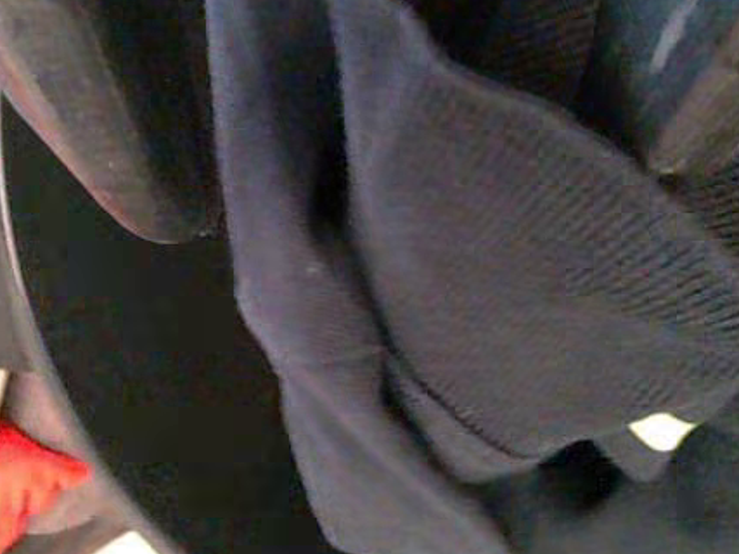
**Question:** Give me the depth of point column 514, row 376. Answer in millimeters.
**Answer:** roughly 103 mm

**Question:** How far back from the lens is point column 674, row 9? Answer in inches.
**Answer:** roughly 2.7 in

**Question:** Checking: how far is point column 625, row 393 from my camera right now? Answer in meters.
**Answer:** roughly 0.096 m

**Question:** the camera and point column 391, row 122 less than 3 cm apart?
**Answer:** no

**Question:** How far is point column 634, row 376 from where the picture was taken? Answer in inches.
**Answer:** roughly 3.6 in

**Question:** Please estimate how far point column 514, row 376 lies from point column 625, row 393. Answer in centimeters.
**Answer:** roughly 1.6 cm

